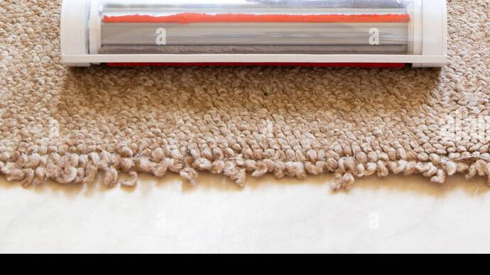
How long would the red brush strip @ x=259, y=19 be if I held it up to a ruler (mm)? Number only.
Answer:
199
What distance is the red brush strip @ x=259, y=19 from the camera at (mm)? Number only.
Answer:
924
